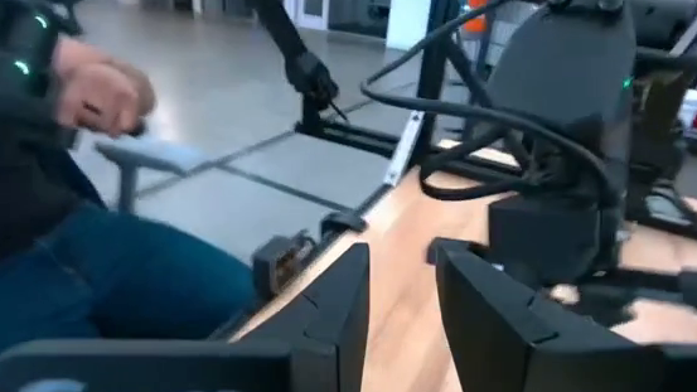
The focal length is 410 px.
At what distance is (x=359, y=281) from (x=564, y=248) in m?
0.160

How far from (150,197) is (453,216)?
6.557 ft

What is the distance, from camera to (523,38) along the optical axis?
0.645ft

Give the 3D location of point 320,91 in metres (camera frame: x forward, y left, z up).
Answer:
(0.825, 0.055, 0.211)

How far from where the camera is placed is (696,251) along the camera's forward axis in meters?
0.565

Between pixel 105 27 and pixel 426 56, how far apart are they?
5.923 meters

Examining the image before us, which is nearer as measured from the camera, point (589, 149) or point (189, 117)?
point (589, 149)

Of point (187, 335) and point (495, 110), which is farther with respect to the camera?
point (187, 335)

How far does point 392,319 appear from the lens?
410mm

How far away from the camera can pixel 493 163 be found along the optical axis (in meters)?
0.751

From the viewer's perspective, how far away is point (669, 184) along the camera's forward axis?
634 millimetres

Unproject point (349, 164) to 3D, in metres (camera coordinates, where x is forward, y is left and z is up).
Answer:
(2.817, -0.011, 0.217)

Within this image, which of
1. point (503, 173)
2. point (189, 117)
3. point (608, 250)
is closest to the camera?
point (608, 250)

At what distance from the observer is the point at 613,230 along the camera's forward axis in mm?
211

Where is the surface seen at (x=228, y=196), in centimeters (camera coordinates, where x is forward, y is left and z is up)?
(228.2, 65.8, 0.1)

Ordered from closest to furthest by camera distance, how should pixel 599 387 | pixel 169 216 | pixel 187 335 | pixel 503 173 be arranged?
pixel 599 387
pixel 187 335
pixel 503 173
pixel 169 216

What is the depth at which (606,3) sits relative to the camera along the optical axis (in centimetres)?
17.8

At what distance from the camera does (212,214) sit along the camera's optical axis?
2.101m

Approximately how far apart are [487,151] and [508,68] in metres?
0.633

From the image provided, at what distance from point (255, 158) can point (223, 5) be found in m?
4.354

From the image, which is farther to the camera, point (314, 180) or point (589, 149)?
point (314, 180)

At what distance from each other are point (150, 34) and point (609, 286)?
21.246 ft

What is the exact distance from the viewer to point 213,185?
2.373 metres
